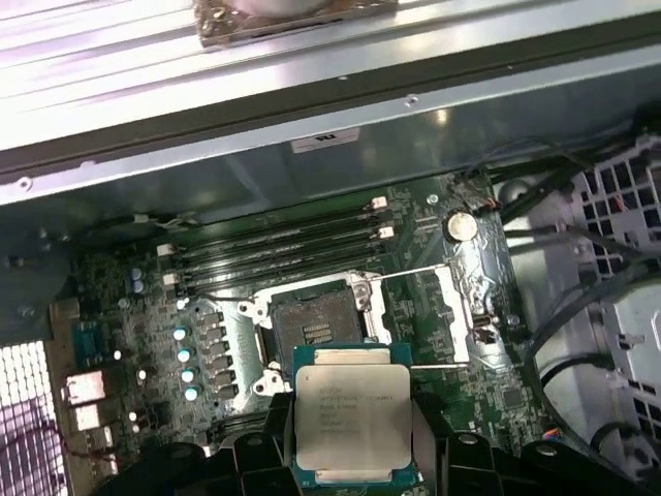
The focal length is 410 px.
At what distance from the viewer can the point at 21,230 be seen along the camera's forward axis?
0.205 meters

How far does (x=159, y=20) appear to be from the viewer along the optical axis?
1.073 feet

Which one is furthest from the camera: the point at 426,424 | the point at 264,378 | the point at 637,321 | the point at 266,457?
the point at 264,378

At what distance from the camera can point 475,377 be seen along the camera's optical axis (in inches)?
11.05

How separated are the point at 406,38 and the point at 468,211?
0.149 m

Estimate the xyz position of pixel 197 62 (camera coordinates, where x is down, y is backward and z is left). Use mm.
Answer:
(-151, -324, 104)

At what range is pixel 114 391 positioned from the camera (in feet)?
0.884

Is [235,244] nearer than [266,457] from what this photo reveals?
No

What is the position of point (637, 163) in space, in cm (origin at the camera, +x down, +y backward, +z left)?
(-5.2, -23.7, -18.1)

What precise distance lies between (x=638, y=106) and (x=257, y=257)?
9.74 inches

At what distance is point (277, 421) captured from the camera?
0.132m

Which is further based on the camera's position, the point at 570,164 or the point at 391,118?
the point at 570,164

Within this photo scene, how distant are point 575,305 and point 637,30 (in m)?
0.138

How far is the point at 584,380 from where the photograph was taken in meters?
0.293

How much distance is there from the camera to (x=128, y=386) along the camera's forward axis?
281 millimetres

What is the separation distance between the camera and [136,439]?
277 millimetres

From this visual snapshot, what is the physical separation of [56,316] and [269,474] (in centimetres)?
23.3

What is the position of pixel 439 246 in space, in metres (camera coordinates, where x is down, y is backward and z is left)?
(-0.004, -0.287, -0.078)

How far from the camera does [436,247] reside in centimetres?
28.7

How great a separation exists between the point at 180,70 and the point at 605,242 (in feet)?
1.109

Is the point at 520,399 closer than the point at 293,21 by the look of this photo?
Yes

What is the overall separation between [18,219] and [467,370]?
27.7 cm

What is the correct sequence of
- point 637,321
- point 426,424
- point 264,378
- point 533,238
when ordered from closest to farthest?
point 426,424
point 637,321
point 264,378
point 533,238
